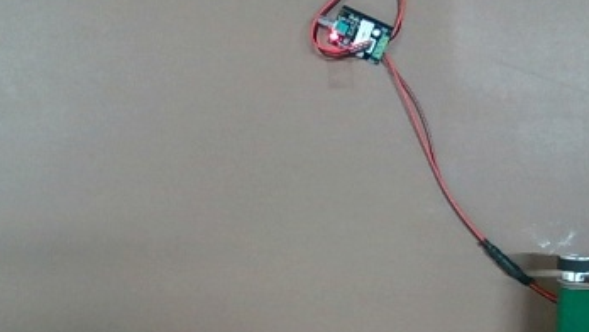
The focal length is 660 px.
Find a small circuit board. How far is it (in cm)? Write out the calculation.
Location: (356, 31)
Opposite edges: (334, 24), (387, 47)
Size in the image = sqrt((387 - 334)^2 + (47 - 24)^2) = 58 px
True size: about 5.0 cm
Distance = focal length * true size / size in the image = 660 * 5.0 / 58 = 56.9 cm
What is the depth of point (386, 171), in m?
0.598
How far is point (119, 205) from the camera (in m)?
0.600
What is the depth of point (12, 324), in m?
0.613
